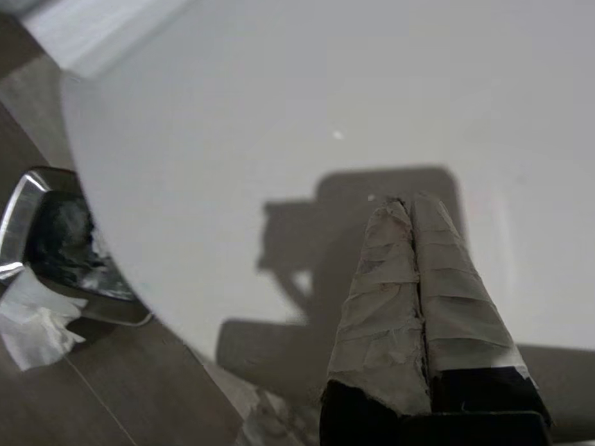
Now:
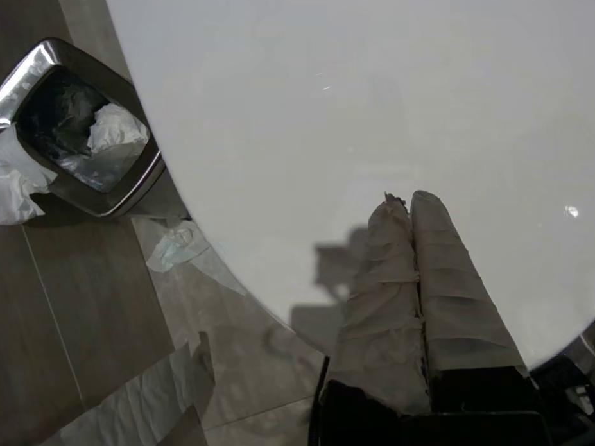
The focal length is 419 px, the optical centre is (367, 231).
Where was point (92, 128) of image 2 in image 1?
[93, 233]
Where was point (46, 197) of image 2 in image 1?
[78, 322]
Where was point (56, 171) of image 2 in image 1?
[84, 296]
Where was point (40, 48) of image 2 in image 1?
[27, 180]
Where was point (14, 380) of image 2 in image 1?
out of view
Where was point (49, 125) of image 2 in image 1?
[54, 248]
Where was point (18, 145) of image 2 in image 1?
[39, 284]
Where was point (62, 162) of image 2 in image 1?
[83, 283]
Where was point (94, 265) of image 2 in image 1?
[139, 364]
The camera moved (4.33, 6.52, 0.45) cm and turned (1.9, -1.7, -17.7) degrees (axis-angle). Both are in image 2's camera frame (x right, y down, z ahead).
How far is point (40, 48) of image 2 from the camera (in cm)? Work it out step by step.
Match in image 1: (27, 180)
Lens distortion: small
Without the rotation = (27, 180) rotated by (-1.9, 1.7, 17.7) degrees = (78, 99)
Shift in y = 99 - 48 = 51 px
Pixels from centre = 99 - 231 = -132 px
Depth = (focal length · move down - pixels from centre · move ahead) / shift = (419 · 6.52 - (-132) · 0.45) / 51 = (2731.88 - (-59.4)) / 51 = 2791.28 / 51 = 54.7 cm
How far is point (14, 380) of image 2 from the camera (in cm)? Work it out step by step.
Match in image 1: out of view, so can't triangulate
Depth ≈ 49.6 cm
